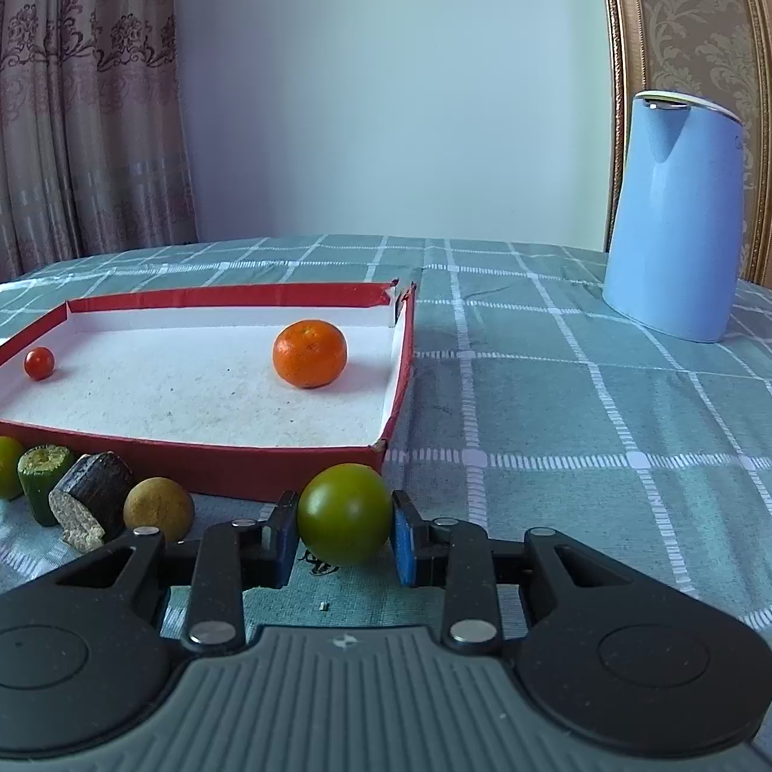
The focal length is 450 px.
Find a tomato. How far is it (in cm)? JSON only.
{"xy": [343, 515], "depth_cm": 12.1}
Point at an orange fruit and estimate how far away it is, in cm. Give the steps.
Location: (310, 355)
Edge pixels: (272, 353), (346, 353)
Size in the image = 346 - 272 = 74 px
Real size ≈ 4.4 cm
Distance = focal length · real size / size in the image = 450 · 4.4 / 74 = 26.8 cm
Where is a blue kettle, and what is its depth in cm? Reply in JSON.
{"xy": [673, 263], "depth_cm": 30.9}
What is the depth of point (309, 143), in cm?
107.9
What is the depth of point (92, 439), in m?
0.181
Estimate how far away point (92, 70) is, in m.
0.785
